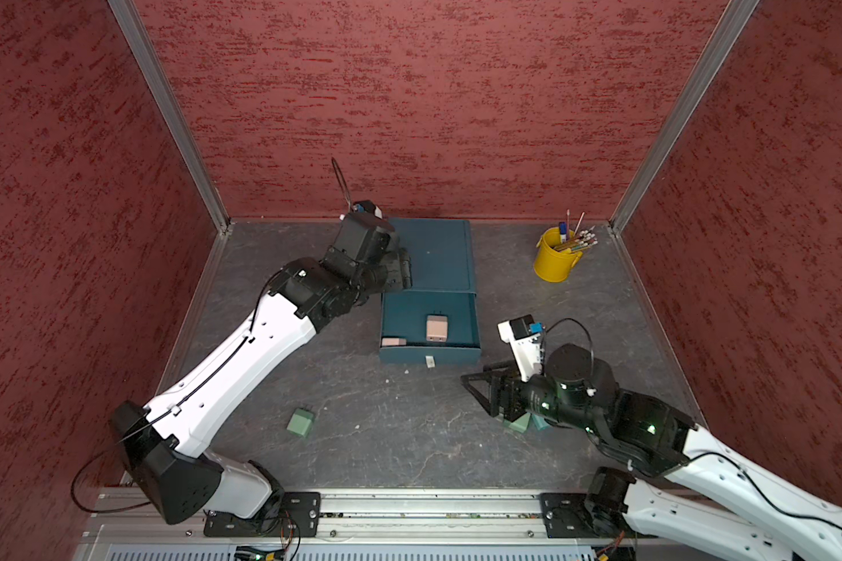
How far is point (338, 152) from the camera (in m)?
1.082
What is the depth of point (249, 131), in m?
1.037
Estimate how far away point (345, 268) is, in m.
0.530
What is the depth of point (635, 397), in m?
0.533
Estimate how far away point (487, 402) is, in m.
0.630
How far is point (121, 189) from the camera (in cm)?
82.3
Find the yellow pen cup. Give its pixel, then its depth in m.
(552, 265), 1.059 m
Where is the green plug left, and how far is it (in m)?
(301, 422), 0.842 m
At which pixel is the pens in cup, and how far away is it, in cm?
(577, 238), 97.2 cm
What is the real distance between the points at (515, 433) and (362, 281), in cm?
52.5
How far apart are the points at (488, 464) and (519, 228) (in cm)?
67.5
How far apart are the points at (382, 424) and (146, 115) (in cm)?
84.3
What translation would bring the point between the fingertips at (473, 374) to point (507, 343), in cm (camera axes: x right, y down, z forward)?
3.9, -6.5, -6.8
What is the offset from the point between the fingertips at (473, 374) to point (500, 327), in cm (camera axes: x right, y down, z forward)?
3.1, -8.8, -5.6
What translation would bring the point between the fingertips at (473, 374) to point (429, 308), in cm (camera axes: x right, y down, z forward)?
-6.5, -9.5, 13.6
